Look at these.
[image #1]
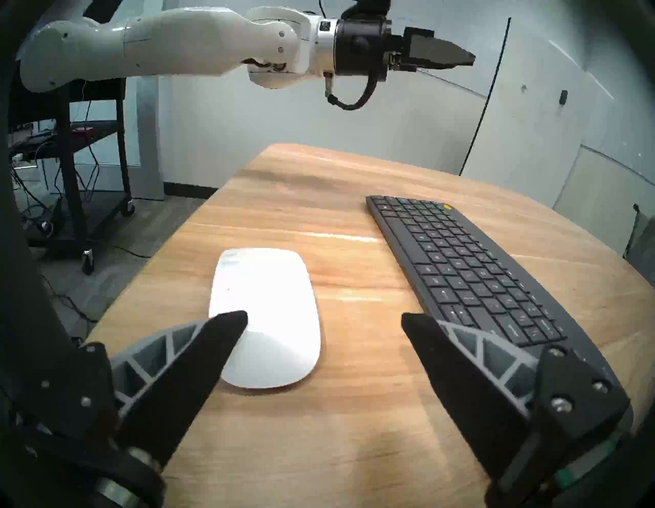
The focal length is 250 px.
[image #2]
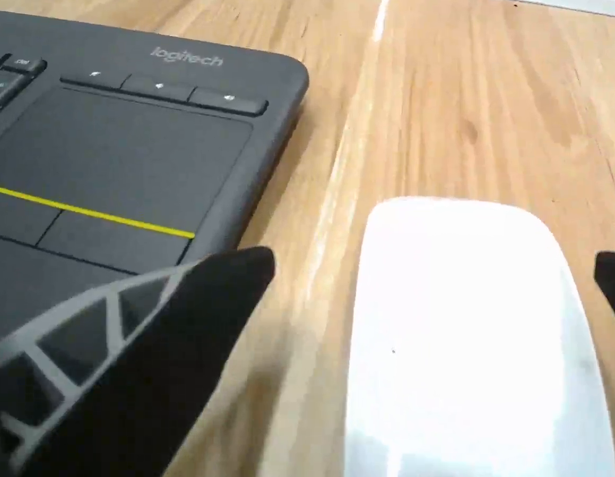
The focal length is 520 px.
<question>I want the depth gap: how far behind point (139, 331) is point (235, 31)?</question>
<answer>17 centimetres</answer>
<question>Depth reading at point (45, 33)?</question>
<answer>21 centimetres</answer>
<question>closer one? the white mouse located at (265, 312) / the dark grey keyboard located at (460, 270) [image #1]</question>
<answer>the white mouse</answer>
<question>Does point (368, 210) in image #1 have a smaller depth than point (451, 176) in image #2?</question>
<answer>nope</answer>
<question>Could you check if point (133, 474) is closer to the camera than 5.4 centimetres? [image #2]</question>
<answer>nope</answer>
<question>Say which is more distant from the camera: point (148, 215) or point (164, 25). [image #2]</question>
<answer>point (164, 25)</answer>
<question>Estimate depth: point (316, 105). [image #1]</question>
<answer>167 centimetres</answer>
